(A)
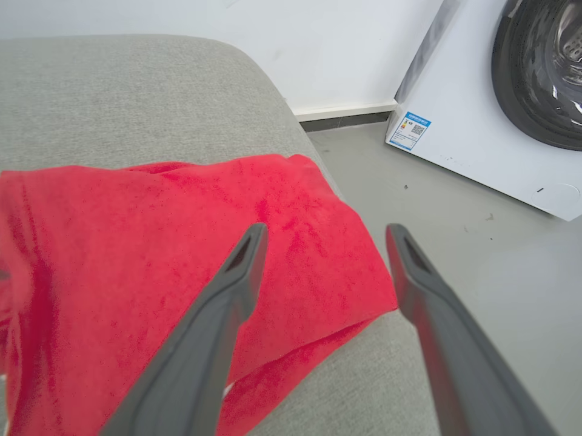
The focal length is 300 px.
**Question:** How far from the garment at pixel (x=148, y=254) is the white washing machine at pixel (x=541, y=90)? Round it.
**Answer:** 33 in.

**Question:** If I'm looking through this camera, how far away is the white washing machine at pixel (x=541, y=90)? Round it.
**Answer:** 23 in.

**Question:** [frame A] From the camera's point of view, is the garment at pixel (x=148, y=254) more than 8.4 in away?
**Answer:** No.

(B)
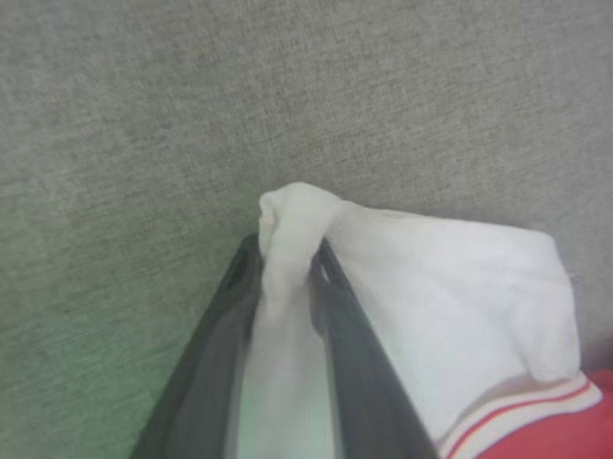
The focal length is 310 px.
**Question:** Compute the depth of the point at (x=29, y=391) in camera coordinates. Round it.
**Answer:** 3 in.

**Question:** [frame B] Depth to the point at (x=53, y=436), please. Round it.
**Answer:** 3 in.

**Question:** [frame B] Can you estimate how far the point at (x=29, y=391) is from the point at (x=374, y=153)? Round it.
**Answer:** 4 in.

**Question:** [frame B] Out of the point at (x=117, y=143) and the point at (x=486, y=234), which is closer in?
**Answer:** The point at (x=117, y=143).

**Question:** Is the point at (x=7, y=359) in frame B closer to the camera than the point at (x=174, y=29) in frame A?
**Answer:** Yes.

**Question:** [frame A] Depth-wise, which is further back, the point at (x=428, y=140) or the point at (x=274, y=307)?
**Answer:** The point at (x=428, y=140).

